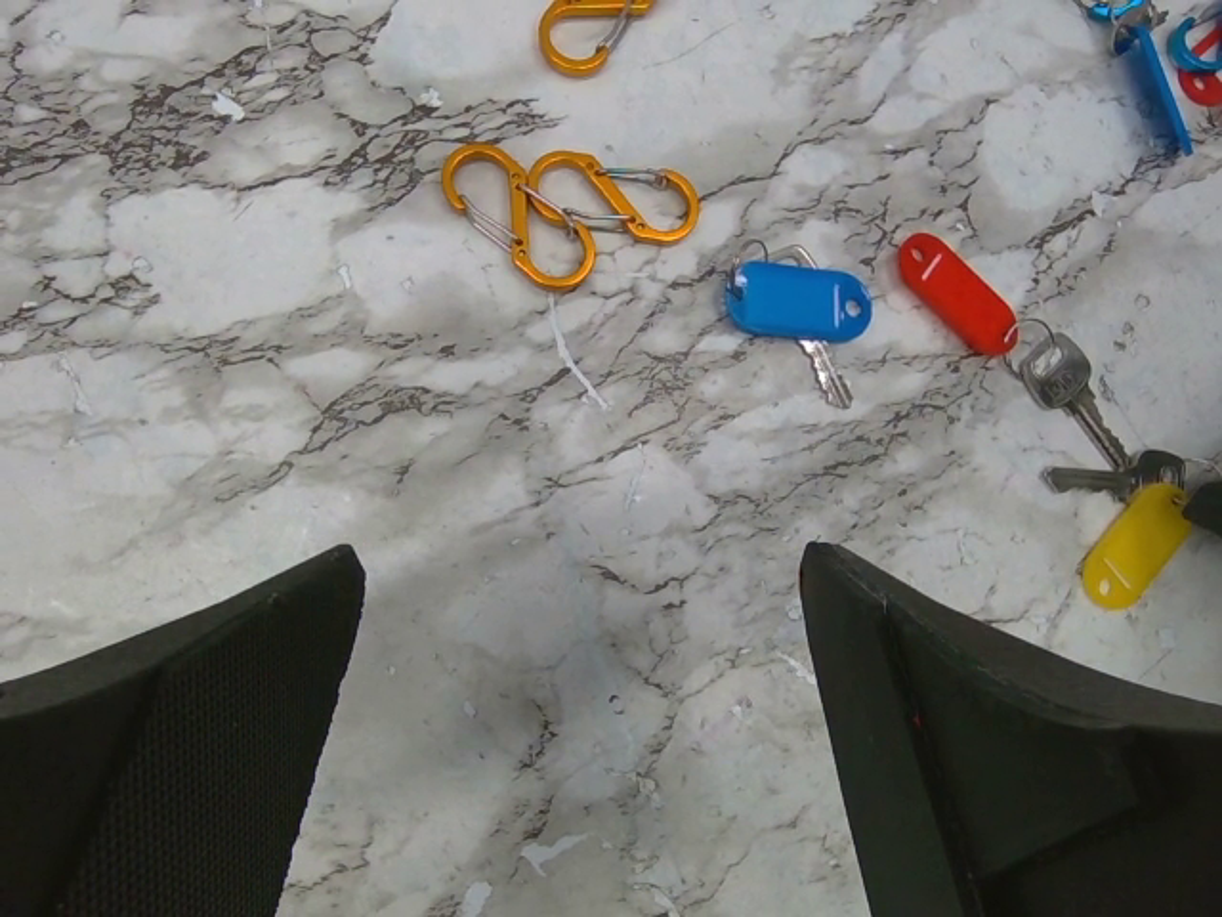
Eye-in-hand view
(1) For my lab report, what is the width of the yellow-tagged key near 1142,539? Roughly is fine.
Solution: 2 cm or so.
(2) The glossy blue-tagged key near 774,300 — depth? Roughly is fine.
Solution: 22 cm.
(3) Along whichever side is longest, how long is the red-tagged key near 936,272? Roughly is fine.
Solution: Maybe 5 cm.
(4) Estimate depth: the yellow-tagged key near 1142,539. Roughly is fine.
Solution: It's roughly 24 cm from the lens.
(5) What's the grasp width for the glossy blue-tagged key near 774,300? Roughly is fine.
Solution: It's about 2 cm across.
